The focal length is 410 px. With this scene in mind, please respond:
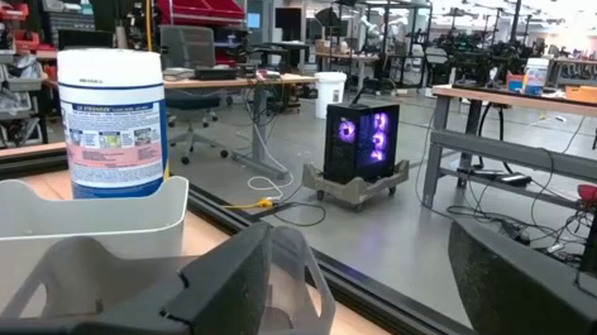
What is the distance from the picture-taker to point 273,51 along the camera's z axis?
369.8 cm

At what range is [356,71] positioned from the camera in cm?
509.5

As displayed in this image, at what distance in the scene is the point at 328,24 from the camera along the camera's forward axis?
4820 millimetres

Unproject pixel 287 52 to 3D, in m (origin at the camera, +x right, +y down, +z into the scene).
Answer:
(-0.094, -1.068, 3.814)

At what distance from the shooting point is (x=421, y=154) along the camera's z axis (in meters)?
3.789

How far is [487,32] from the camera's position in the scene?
15.065 feet

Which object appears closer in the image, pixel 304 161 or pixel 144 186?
pixel 144 186

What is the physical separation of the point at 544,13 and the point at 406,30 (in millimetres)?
1584

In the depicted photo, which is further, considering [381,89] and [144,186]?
[381,89]

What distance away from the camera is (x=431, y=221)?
8.503 feet

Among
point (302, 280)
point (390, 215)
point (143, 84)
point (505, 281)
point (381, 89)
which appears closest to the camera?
point (505, 281)

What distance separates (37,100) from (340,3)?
10.880ft

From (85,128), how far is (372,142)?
2540 mm

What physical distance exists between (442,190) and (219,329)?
321.1 centimetres

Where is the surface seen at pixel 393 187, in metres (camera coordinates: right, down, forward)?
(0.726, 0.153, 3.077)

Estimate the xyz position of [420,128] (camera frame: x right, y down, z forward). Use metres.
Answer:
(1.352, -0.432, 4.467)

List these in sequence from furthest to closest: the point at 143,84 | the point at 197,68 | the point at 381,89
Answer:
the point at 381,89
the point at 197,68
the point at 143,84

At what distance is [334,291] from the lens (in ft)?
1.344

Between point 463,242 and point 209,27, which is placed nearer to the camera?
point 463,242

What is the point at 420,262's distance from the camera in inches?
84.28

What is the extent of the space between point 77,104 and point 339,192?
2.434 metres

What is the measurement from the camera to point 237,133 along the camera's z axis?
4246mm

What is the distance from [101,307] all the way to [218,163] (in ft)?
10.408
